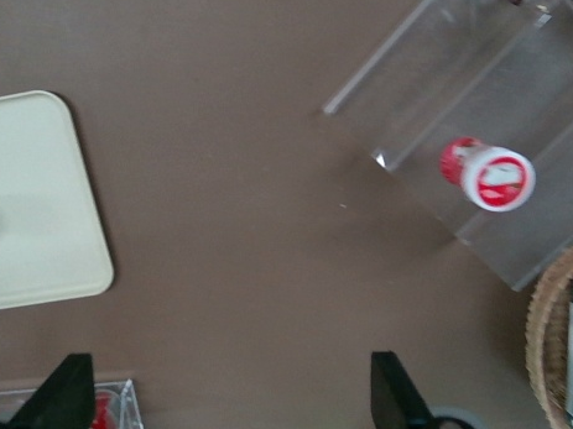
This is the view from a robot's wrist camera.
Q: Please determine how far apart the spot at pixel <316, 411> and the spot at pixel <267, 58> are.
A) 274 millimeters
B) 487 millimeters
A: B)
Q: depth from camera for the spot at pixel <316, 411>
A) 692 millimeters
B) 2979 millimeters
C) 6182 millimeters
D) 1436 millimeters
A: A)
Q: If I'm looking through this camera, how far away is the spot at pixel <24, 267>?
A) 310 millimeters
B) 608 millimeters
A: B)
